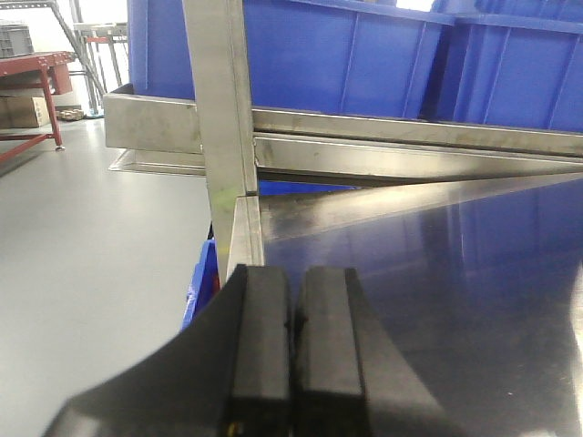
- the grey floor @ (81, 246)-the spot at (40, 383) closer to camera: spot at (40, 383)
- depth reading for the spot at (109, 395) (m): 0.063
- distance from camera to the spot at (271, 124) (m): 0.584
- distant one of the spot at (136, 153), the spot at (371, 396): spot at (136, 153)
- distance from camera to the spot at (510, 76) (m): 0.612
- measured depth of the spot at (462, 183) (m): 0.579
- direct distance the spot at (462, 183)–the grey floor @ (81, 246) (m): 1.778
